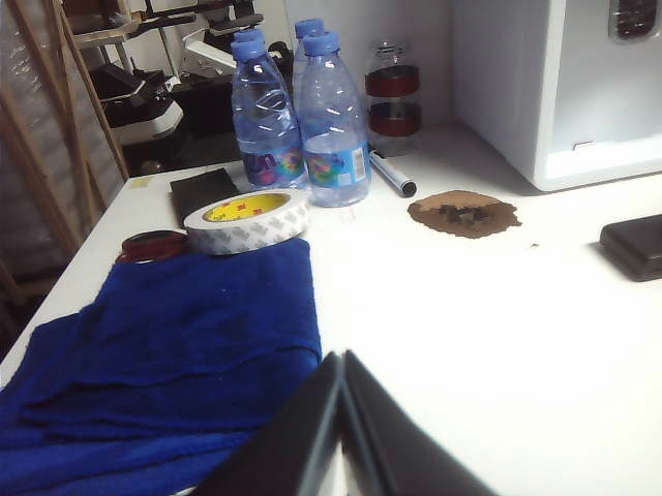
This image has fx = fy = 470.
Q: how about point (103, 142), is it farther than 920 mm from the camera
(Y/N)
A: Y
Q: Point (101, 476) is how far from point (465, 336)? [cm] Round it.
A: Roughly 23 cm.
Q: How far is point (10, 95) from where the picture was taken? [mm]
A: Roughly 1361 mm from the viewpoint.
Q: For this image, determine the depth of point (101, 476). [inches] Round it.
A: Depth: 10 in.
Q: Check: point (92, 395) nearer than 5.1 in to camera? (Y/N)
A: N
